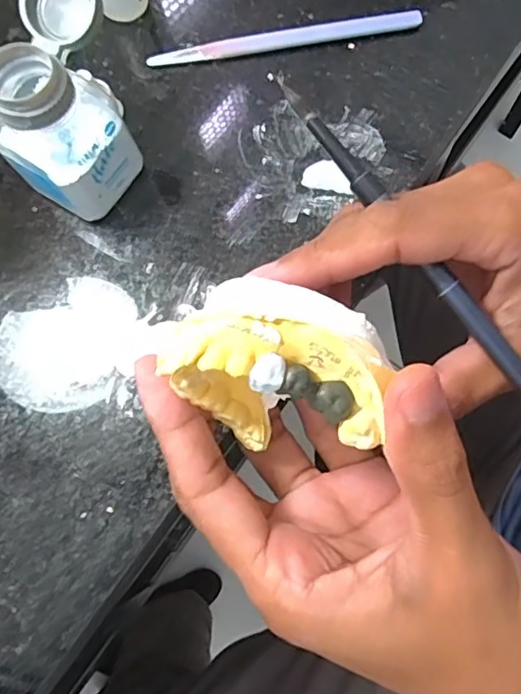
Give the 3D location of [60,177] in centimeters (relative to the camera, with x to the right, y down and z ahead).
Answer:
(-8.0, -6.9, 22.6)

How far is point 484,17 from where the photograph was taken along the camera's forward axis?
0.271 meters

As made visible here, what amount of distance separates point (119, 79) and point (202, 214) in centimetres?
8.7

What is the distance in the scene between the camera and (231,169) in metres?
0.260

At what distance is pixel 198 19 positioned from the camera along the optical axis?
11.01 inches

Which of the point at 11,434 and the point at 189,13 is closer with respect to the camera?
the point at 11,434

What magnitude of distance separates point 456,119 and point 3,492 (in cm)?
26.4

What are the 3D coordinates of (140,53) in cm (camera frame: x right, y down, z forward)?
(-6.0, -15.0, 27.7)

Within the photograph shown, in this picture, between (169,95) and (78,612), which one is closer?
(78,612)

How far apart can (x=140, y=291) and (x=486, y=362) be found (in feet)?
0.494

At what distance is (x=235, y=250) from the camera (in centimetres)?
25.0

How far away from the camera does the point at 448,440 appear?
0.138 meters

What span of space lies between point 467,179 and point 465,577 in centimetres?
12.5

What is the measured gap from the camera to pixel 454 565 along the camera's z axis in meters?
0.140

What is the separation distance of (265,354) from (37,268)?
0.159 metres

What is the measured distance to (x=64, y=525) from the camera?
230 millimetres

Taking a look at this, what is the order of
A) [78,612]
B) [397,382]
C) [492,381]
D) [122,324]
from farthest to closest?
[122,324], [78,612], [492,381], [397,382]

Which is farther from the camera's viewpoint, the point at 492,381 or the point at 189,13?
the point at 189,13

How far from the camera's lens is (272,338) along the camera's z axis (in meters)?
0.141

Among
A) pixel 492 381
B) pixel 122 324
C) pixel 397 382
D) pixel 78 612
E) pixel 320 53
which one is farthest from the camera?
pixel 320 53

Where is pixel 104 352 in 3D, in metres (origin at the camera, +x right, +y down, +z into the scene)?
(-0.067, 0.002, 0.245)

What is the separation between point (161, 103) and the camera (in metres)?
0.269

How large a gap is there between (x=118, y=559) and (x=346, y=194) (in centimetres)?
18.4
